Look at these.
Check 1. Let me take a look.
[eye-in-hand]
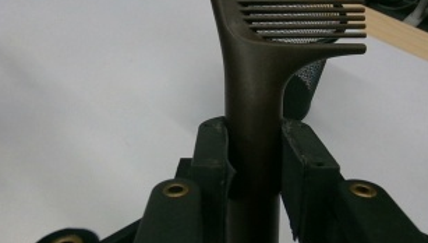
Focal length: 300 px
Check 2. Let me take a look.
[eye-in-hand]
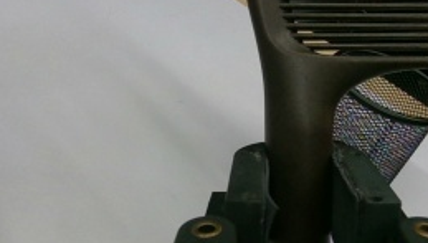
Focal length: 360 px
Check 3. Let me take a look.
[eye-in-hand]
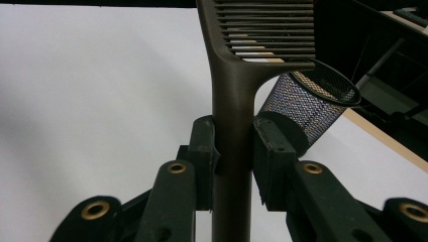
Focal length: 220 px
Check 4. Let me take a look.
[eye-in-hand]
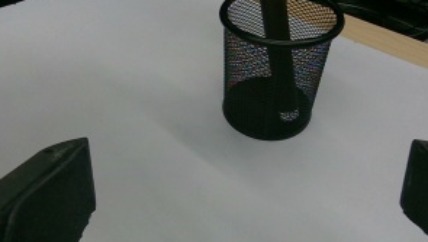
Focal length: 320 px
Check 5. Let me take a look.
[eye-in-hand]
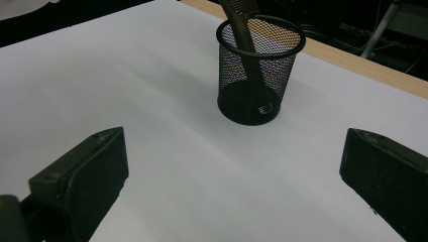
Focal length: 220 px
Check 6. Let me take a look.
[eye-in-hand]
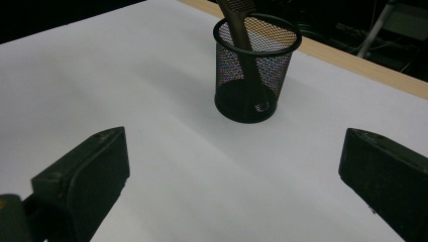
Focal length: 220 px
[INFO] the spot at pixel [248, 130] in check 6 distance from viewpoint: 0.265m
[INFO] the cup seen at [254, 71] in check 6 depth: 0.216m
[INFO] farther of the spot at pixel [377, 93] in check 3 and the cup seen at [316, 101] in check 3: the spot at pixel [377, 93] in check 3
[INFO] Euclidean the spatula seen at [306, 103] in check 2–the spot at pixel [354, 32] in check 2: 0.021m
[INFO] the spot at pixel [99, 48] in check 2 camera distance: 0.385m
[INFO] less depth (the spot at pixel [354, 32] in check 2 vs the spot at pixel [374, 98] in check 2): the spot at pixel [354, 32] in check 2
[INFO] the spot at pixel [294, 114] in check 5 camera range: 0.283m
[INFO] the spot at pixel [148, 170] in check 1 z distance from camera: 0.254m
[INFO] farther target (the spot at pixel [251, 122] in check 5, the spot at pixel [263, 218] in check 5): the spot at pixel [251, 122] in check 5
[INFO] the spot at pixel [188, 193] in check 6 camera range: 0.210m
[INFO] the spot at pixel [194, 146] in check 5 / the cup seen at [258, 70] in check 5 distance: 0.107m
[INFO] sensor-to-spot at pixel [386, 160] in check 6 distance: 0.070m
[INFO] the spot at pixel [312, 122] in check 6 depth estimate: 0.274m
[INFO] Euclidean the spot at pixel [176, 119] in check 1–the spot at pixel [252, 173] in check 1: 0.205m
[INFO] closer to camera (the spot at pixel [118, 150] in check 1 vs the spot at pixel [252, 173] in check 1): the spot at pixel [252, 173] in check 1
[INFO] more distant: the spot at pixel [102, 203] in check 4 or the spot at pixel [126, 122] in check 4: the spot at pixel [126, 122] in check 4
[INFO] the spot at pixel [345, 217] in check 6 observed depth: 0.197m
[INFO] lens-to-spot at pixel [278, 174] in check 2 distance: 0.082m
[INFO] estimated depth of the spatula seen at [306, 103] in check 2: 0.079m
